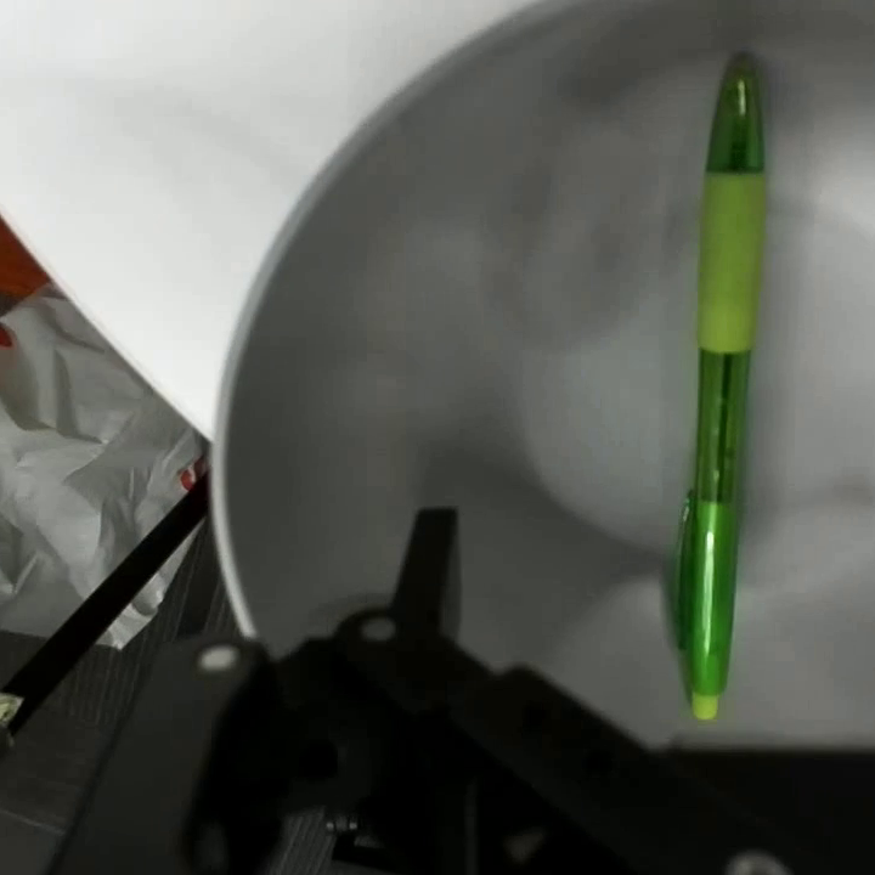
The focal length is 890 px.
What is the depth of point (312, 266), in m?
0.129
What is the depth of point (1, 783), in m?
1.340
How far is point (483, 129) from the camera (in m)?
0.138
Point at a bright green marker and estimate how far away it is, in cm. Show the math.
Location: (720, 415)
Edge pixels: (693, 715), (745, 60)
Size in the image = sqrt((745 - 693)^2 + (715 - 60)^2) = 657 px
Real size: about 13.5 cm
Depth = focal length * real size / size in the image = 890 * 13.5 / 657 = 18.3 cm
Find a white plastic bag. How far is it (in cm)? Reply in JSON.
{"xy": [61, 474], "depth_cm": 80.0}
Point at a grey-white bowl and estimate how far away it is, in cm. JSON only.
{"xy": [475, 305], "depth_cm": 17.1}
